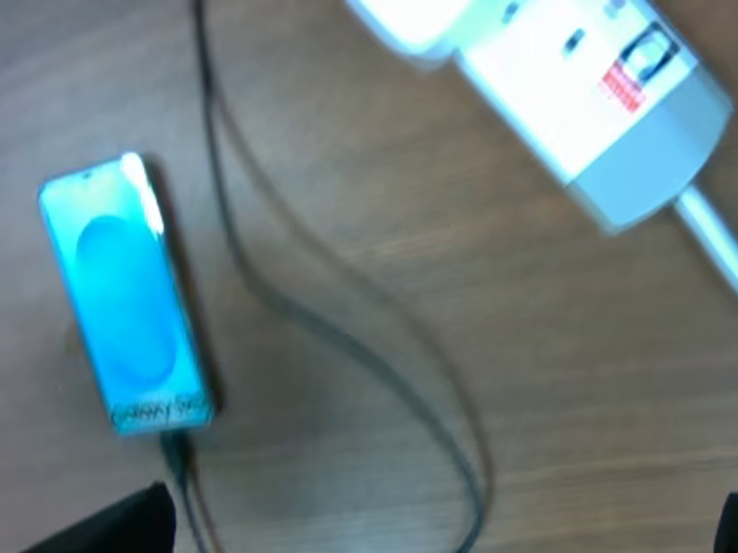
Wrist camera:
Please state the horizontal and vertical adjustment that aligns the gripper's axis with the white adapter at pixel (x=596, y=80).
right 5.8 centimetres; up 6.2 centimetres

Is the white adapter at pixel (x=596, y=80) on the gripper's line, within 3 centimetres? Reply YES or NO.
NO

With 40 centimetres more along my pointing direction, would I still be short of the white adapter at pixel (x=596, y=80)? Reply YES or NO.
NO

